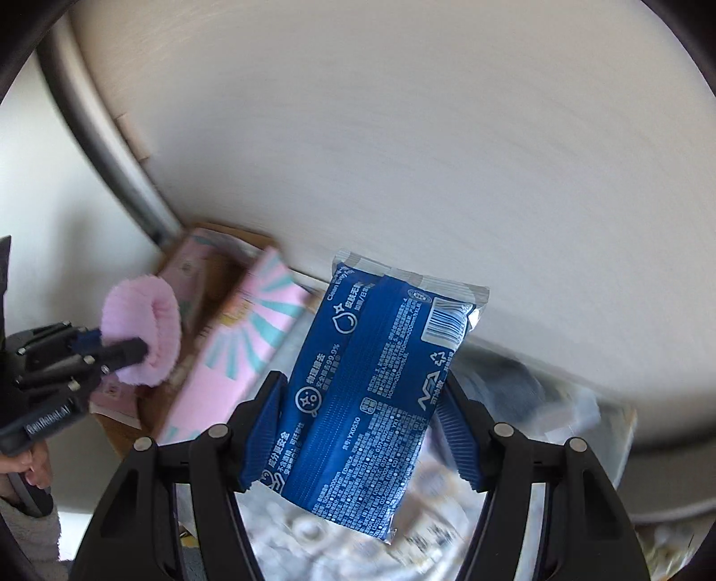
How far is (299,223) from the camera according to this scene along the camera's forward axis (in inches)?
10.53

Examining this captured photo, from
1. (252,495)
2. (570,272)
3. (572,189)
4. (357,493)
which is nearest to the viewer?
(357,493)

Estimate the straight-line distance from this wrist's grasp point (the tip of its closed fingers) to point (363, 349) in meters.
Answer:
0.036

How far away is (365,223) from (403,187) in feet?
0.184

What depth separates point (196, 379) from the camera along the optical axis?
0.870 ft

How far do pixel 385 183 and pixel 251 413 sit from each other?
0.549 ft

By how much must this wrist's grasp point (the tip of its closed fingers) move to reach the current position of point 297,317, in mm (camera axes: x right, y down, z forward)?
(-75, -14, 224)

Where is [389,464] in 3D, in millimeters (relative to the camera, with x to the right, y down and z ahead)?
(12, 58, 84)

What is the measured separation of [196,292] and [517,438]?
0.416m

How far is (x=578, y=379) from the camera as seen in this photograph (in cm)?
23.4

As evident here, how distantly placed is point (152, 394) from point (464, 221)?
0.393 metres

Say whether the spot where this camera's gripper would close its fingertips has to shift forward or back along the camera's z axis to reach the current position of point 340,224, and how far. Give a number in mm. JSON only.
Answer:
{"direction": "forward", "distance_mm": 112}

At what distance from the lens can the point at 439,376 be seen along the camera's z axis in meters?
0.093

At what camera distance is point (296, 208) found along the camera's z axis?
249 millimetres

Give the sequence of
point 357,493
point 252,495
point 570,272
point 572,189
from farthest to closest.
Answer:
point 252,495, point 570,272, point 572,189, point 357,493

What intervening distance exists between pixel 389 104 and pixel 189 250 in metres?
0.360

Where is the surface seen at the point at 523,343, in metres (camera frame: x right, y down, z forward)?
(0.177, 0.045, 0.247)

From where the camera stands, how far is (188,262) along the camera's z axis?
36.0 centimetres

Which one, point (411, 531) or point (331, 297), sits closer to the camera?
point (331, 297)

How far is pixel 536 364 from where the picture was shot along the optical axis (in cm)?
26.1

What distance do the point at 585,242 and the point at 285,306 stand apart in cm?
32.8

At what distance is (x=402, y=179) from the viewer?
0.173 meters

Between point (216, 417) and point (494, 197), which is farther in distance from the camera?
point (216, 417)

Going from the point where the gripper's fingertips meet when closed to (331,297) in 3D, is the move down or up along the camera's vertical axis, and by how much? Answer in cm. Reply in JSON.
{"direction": "up", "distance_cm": 3.8}

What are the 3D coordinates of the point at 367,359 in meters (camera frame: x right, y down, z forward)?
(0.005, 0.021, 0.097)

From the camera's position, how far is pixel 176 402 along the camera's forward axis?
0.243m
